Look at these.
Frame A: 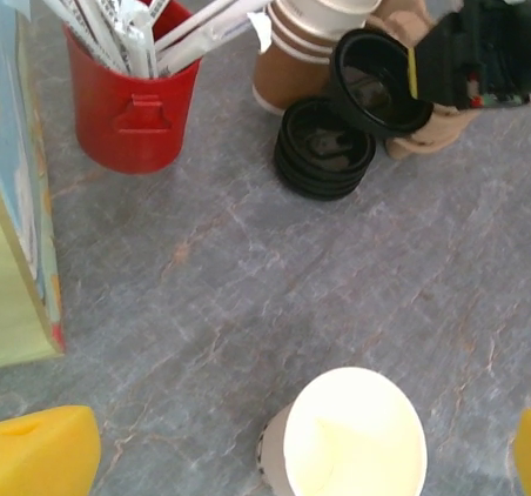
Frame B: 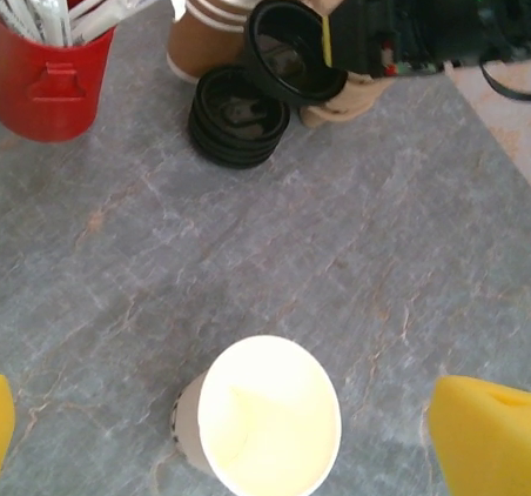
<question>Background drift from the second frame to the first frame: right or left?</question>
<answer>right</answer>
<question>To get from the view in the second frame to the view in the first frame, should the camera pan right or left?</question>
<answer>left</answer>
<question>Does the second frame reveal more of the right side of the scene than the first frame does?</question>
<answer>yes</answer>
